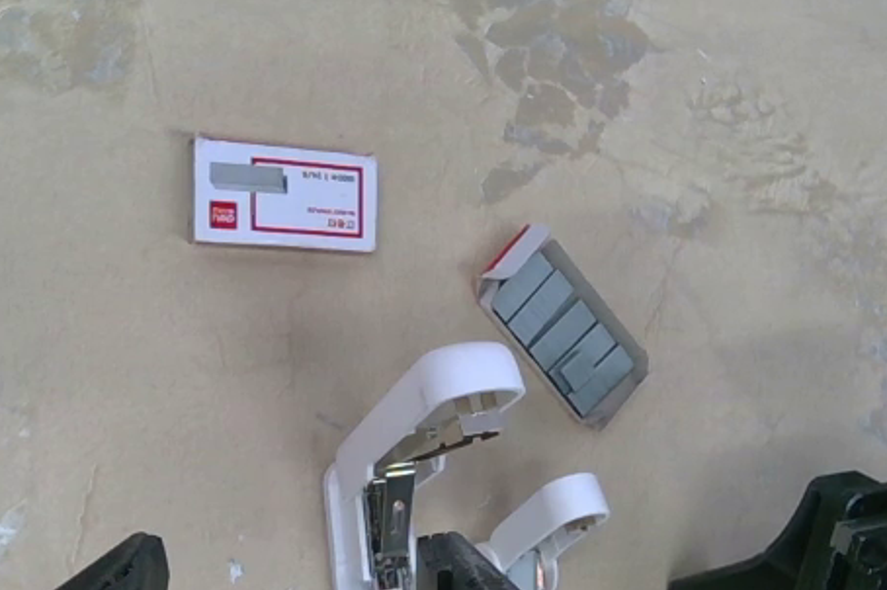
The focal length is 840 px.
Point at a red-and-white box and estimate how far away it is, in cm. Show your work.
Location: (282, 196)
Opposite edges: (195, 189), (376, 200)
Apparent span = sqrt((376 - 195)^2 + (200 - 189)^2) = 181 px
Real span ≈ 6.8 cm
Depth = focal length * real span / apparent span = 840 * 6.8 / 181 = 31.6 cm
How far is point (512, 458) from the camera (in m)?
0.355
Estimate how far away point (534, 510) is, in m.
0.299
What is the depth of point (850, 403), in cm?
42.1
